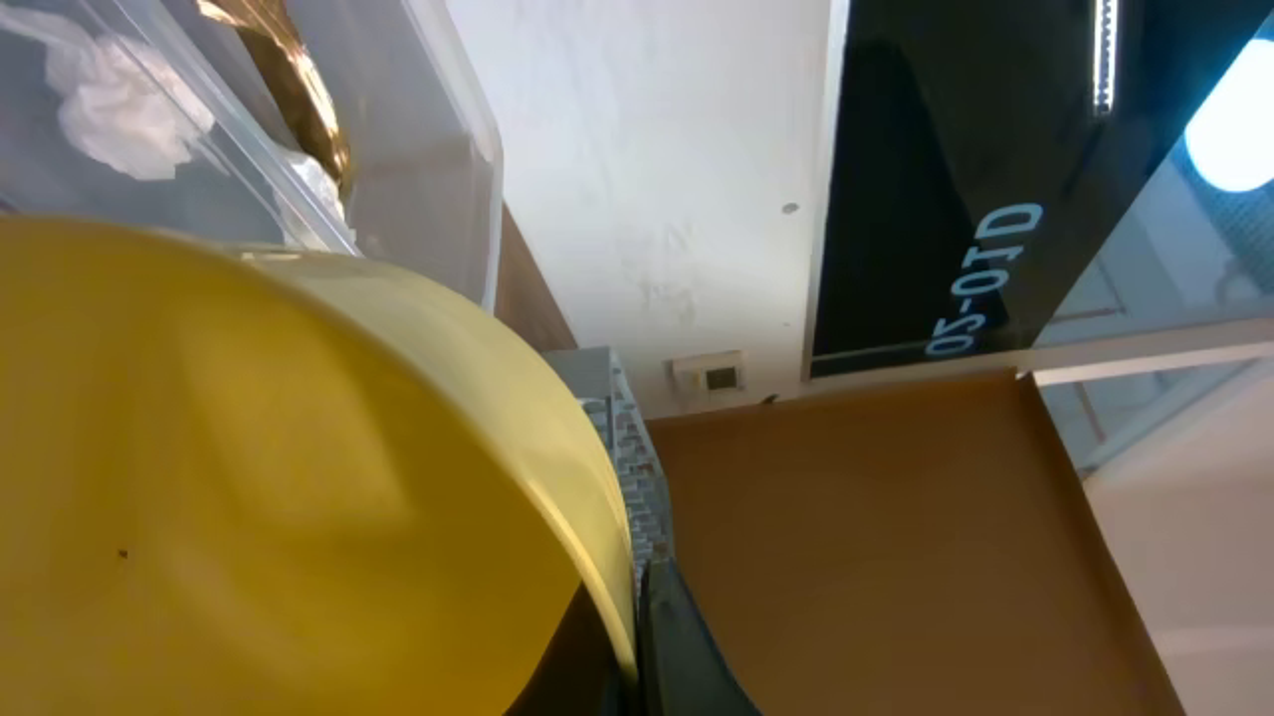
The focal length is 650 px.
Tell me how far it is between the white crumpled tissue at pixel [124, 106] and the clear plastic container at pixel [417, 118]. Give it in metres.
0.169

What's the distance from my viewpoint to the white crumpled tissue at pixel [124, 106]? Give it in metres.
0.215

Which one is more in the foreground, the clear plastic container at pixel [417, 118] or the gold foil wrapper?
gold foil wrapper

